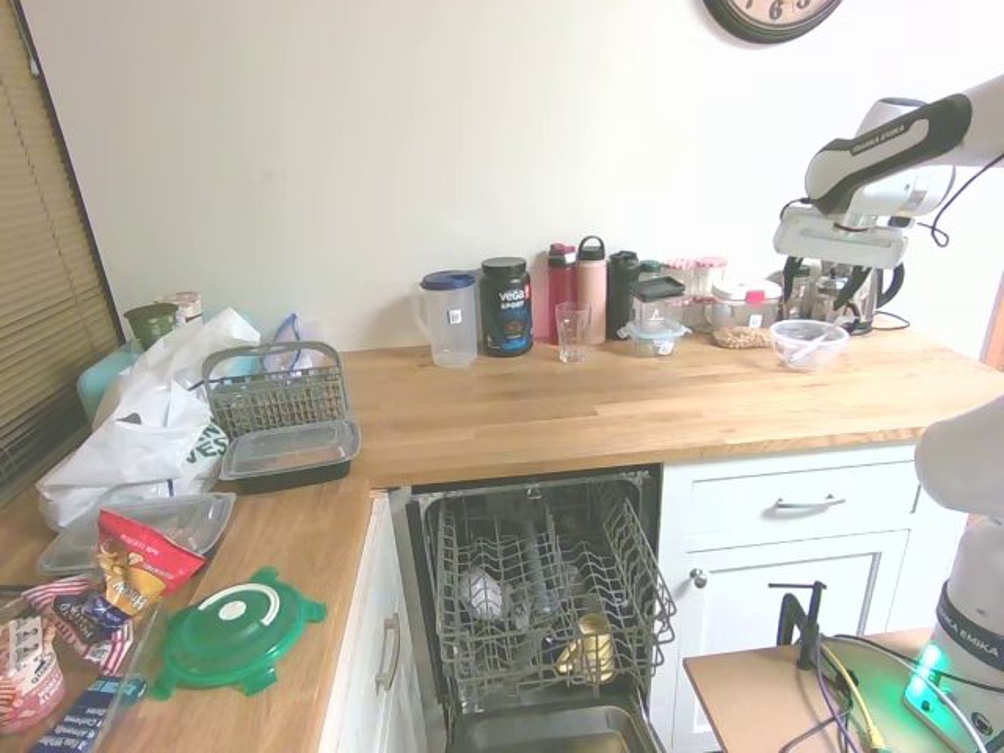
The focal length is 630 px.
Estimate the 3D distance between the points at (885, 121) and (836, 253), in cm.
21.5
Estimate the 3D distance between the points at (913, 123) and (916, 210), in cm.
18.0
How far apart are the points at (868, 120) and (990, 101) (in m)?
0.26
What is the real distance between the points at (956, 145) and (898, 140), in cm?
7.0
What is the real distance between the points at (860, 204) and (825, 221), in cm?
15.8
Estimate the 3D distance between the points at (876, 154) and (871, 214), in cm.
12.1
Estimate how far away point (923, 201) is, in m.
0.82
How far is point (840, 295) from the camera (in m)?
1.07
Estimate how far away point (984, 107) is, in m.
0.64
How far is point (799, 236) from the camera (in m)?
1.00
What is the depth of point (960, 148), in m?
0.66
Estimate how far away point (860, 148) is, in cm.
77.3
